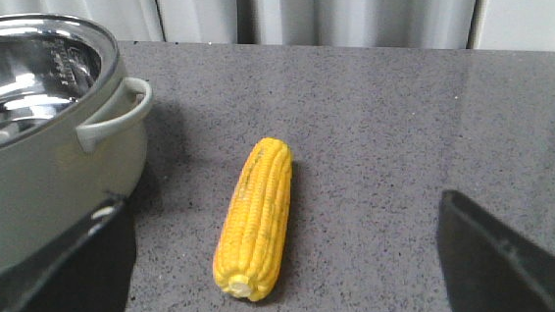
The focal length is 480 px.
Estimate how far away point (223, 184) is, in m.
0.472
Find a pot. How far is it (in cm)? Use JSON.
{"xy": [59, 140], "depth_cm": 34.4}
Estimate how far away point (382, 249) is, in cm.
40.1
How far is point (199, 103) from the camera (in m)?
0.595
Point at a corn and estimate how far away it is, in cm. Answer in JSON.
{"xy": [248, 255], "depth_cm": 34.5}
